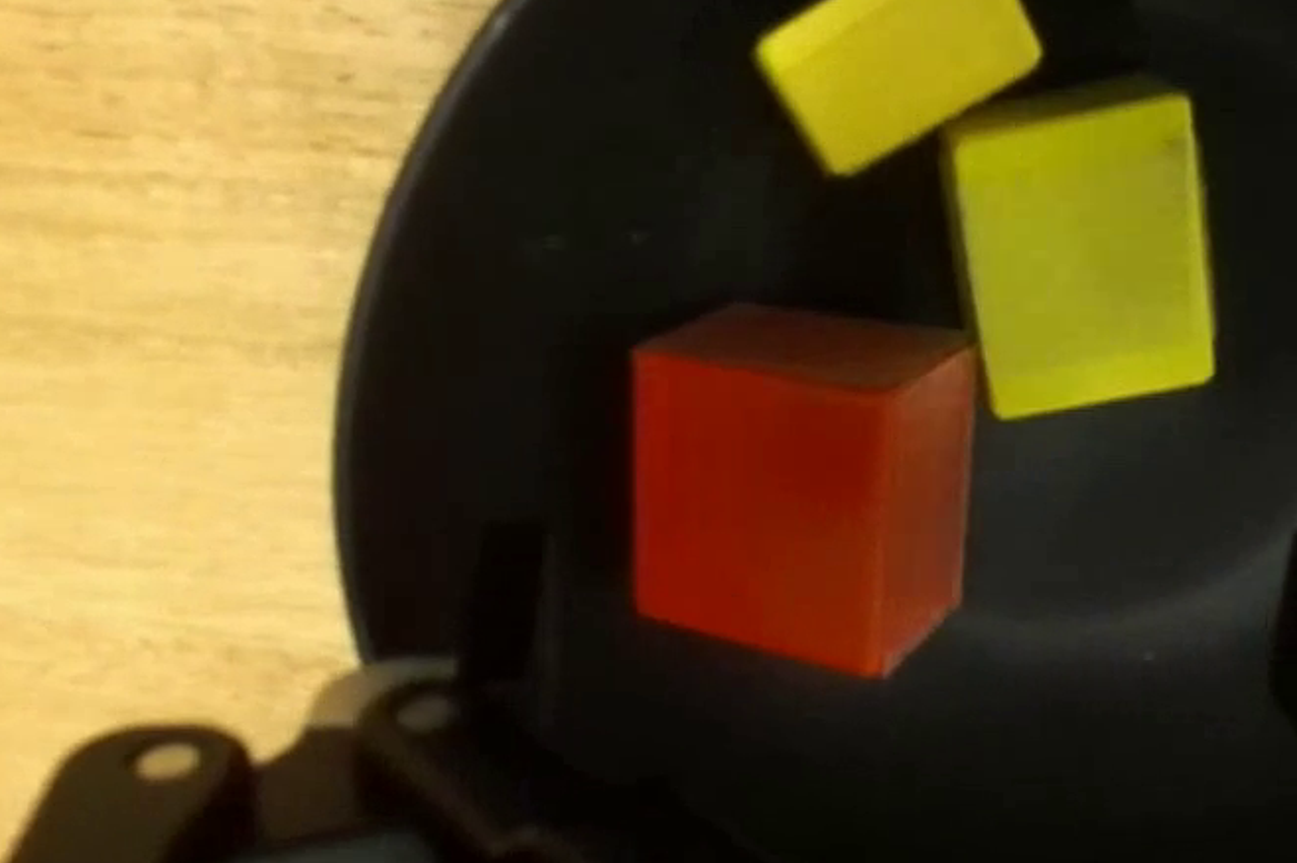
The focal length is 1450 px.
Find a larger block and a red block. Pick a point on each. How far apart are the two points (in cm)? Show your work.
Larger block: pixel (1085, 261), depth ≈ 16.8 cm
Red block: pixel (769, 497), depth ≈ 16.8 cm
Difference across the image ≈ 4.6 cm
Depth difference = 16.8 − 16.8 = 0.0 cm
Straight-line distance = √(difference across the image² + depth difference²) = √(4.6² + 0.0²) = 4.6 cm
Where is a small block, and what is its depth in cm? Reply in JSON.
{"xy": [903, 40], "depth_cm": 16.1}
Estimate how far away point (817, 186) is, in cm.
18.9
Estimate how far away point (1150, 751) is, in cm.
21.2
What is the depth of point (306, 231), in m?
0.205
